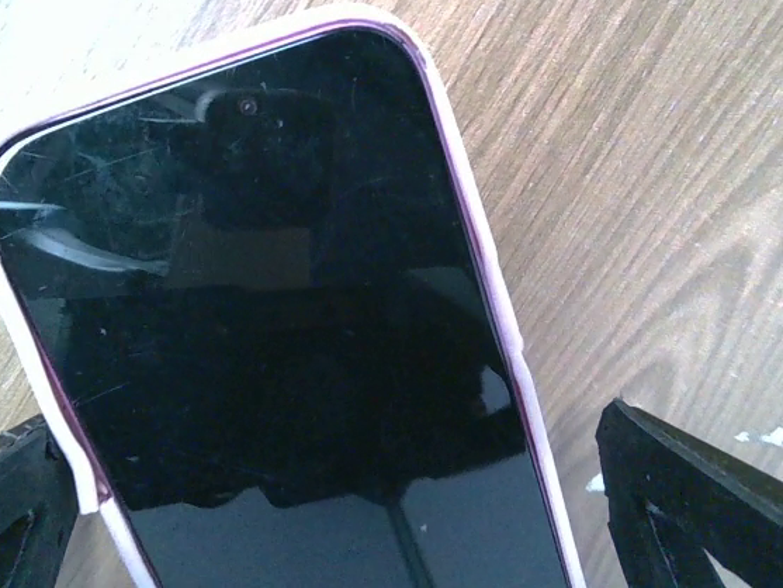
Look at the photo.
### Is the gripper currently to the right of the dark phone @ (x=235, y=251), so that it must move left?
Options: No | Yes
Yes

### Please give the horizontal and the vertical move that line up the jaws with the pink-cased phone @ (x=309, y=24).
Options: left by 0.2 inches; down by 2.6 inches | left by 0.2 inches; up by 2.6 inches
left by 0.2 inches; up by 2.6 inches

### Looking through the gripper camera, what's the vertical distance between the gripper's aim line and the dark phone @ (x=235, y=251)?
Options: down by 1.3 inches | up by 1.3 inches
up by 1.3 inches

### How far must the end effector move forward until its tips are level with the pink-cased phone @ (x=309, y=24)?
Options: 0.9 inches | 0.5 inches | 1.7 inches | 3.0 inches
0.9 inches

